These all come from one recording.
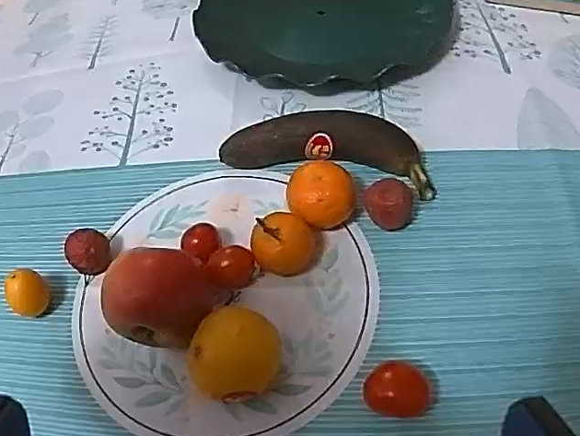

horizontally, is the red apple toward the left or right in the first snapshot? left
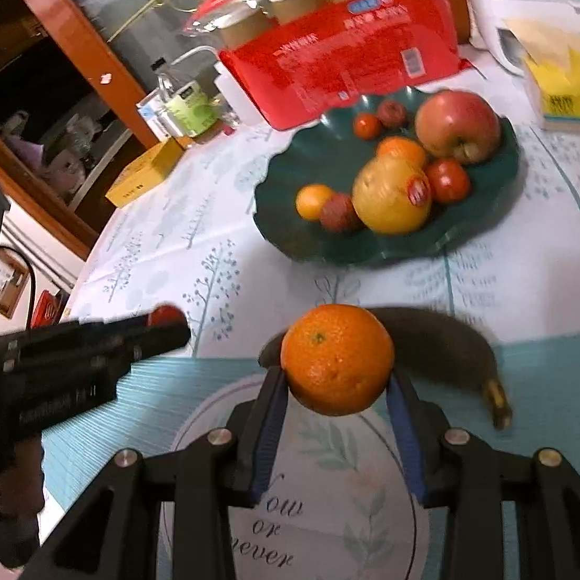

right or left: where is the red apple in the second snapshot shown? right
